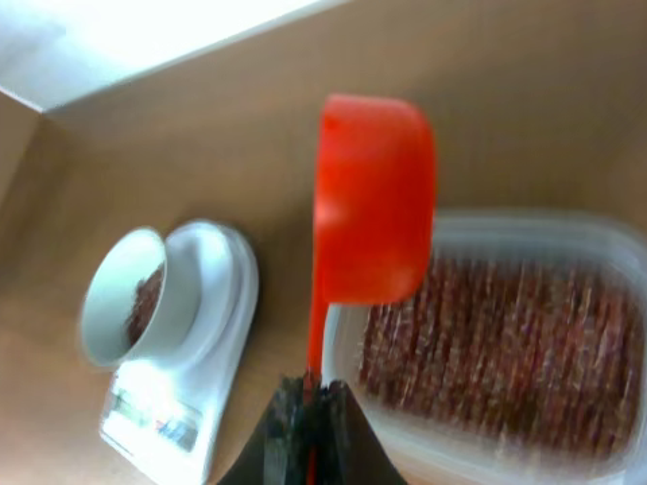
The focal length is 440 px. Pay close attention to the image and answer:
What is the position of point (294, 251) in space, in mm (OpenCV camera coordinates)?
(-26, 8, 394)

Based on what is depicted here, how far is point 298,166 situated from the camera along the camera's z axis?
0.432 m

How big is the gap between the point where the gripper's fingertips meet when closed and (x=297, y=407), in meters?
0.018

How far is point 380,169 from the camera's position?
9.9 cm

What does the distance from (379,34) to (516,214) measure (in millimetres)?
247

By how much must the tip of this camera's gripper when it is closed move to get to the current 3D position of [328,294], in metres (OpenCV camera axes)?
(0.002, -0.022, 0.010)

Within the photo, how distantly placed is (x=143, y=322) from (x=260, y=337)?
0.112 meters

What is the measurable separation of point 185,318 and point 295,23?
37.7cm

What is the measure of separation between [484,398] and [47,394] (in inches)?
22.41

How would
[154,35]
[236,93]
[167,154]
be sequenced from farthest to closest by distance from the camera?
[154,35]
[167,154]
[236,93]

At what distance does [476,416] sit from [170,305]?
238 millimetres

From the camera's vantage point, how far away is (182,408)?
375 mm

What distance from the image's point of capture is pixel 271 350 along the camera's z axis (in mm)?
368

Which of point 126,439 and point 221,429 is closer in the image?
point 221,429

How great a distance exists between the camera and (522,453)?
194 millimetres

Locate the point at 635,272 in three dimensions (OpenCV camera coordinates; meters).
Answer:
(0.133, 0.013, 0.185)

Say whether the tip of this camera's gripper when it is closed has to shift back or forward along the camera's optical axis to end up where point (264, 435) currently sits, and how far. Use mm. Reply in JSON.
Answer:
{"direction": "back", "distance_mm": 28}

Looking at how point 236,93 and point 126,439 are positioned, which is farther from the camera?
point 236,93

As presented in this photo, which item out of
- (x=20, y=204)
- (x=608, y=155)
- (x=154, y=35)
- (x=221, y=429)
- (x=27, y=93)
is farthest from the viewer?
(x=27, y=93)

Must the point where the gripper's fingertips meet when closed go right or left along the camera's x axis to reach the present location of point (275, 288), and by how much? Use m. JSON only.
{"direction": "left", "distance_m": 0.042}

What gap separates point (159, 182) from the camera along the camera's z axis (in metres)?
0.583

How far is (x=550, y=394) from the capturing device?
203 mm

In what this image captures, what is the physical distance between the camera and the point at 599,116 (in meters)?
0.281

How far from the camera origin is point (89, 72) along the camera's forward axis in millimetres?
806

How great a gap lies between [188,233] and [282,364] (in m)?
0.160

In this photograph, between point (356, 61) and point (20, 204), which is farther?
point (20, 204)

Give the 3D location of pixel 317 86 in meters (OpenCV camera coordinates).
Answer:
(-0.006, -0.164, 0.460)
